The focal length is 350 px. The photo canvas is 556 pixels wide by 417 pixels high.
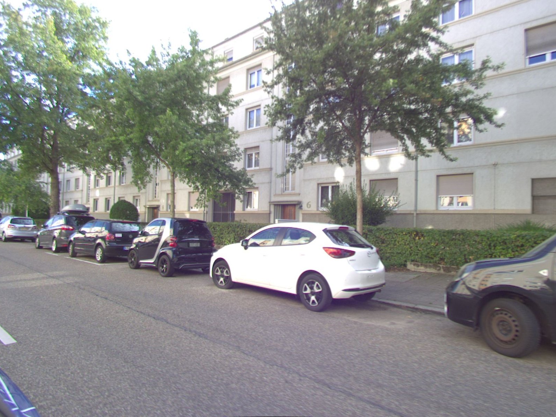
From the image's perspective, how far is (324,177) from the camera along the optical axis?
844 inches

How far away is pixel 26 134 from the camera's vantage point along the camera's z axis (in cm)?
2915

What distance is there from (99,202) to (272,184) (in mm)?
28984

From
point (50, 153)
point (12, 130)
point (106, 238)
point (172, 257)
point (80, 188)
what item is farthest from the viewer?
point (80, 188)

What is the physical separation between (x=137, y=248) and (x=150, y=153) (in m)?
8.70

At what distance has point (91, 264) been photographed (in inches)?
421

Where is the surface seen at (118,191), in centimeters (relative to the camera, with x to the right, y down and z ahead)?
(-1846, -194, 4002)

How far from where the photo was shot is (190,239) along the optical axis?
9.12 metres

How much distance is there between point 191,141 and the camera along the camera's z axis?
14955 mm

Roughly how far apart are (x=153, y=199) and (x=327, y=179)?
2132 cm

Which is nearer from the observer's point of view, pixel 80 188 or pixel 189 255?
pixel 189 255

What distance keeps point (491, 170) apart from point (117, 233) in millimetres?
15672

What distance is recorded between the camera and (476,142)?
1608 cm

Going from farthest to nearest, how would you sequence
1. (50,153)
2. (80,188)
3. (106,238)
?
(80,188) → (50,153) → (106,238)

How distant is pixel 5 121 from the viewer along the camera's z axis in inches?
1049

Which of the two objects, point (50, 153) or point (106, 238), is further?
point (50, 153)

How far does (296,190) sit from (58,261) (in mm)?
14747

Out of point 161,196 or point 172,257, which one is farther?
point 161,196

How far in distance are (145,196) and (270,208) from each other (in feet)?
57.7

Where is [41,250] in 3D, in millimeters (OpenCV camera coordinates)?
(-10630, 1846, 15477)

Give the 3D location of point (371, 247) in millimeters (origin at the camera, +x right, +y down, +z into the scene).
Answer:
(1608, 649, 5967)

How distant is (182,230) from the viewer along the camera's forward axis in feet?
29.9

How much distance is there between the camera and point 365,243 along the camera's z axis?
237 inches
